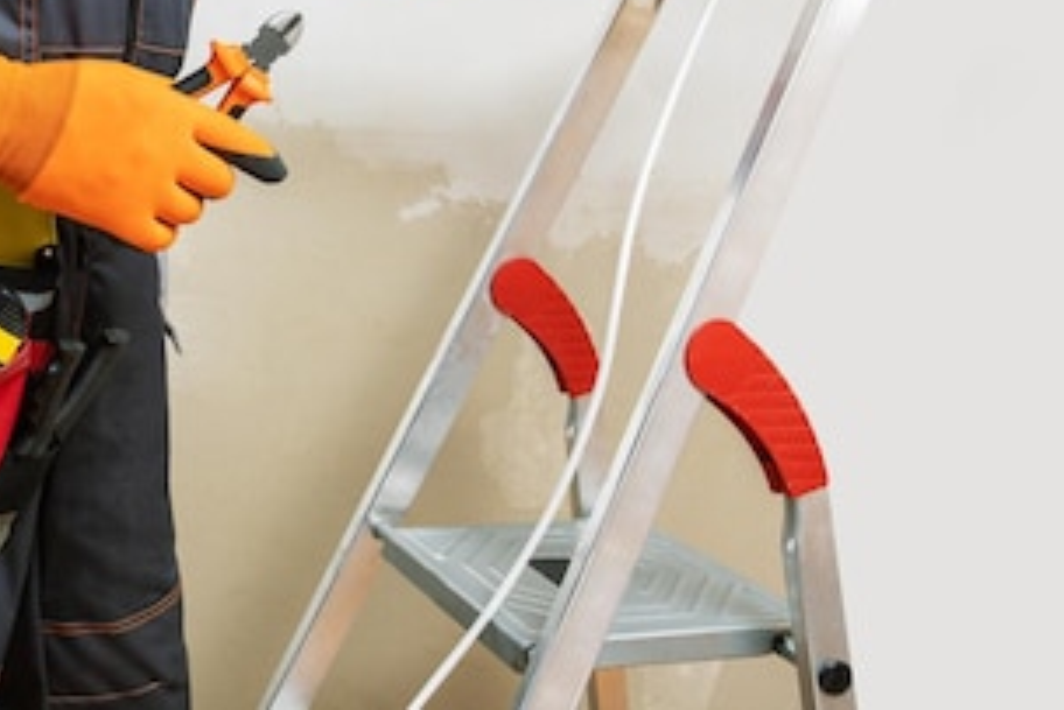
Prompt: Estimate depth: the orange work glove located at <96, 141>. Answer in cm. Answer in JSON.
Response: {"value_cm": 151}

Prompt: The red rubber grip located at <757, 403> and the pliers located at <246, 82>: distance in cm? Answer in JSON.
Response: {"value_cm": 42}

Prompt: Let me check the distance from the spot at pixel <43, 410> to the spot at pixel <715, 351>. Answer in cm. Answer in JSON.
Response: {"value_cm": 46}

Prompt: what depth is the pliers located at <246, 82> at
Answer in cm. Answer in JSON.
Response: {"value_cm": 169}

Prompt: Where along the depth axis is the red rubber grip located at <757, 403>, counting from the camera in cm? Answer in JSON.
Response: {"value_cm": 167}

